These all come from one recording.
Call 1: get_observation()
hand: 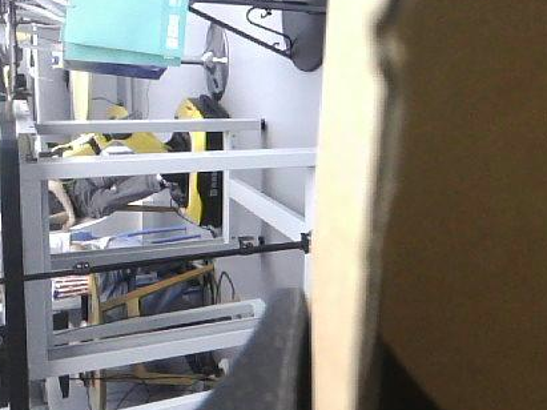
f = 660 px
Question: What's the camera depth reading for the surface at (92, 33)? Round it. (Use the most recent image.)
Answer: The estimated depth of the surface at (92, 33) from the camera is 1.8 m.

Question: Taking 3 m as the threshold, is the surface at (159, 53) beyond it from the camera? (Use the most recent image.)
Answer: Nope.

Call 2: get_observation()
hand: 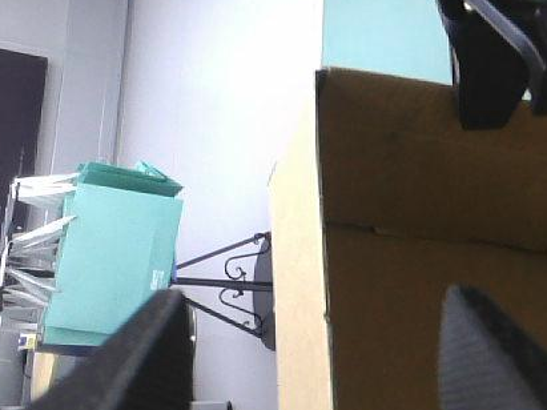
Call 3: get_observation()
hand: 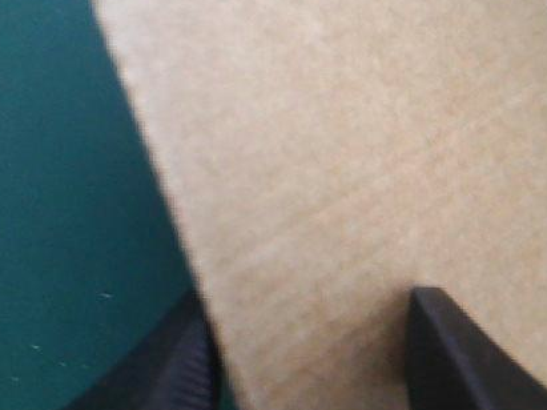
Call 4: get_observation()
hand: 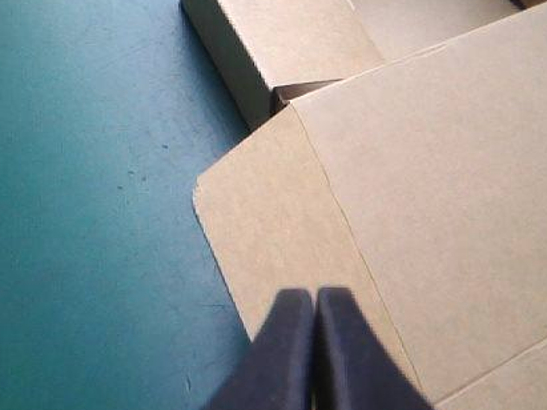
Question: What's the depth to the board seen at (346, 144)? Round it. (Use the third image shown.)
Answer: The camera depth at the board seen at (346, 144) is 0.1 m.

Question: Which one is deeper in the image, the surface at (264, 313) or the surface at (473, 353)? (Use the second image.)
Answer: Of the surface at (473, 353) and the surface at (264, 313), the one farther from the camera is the surface at (264, 313).

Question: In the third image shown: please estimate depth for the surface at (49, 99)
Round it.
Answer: Seen from the camera, the surface at (49, 99) lies at a depth of 0.2 m.

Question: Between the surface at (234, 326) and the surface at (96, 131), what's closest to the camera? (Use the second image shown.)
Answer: Weighing the surface at (234, 326) against the surface at (96, 131) for camera distance, the nearer is the surface at (234, 326).

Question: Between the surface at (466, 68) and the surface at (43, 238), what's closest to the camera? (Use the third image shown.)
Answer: Of the surface at (466, 68) and the surface at (43, 238), the one in front from the camera's view is the surface at (466, 68).

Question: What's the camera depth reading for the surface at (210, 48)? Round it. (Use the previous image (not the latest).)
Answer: From where the picture was taken, the surface at (210, 48) is about 0.1 m away.

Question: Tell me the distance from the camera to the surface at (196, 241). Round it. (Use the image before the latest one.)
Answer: The distance between the lens and the surface at (196, 241) is 0.1 m.

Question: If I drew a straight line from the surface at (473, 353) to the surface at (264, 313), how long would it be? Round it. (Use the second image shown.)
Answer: The distance from the surface at (473, 353) to the surface at (264, 313) is 2.5 m.

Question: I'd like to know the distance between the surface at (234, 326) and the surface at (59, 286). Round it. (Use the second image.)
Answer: Taking depth into account, the surface at (234, 326) and the surface at (59, 286) are 1.1 m apart.

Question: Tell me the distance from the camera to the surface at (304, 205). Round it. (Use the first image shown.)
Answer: The picture puts the surface at (304, 205) at a depth of 2.4 m.

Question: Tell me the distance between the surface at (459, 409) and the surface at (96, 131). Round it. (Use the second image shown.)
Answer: distance from the surface at (459, 409) to the surface at (96, 131) is roughly 5.4 m

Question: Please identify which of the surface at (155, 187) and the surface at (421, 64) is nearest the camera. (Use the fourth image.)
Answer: Of the surface at (155, 187) and the surface at (421, 64), the camera is closer to the surface at (421, 64).

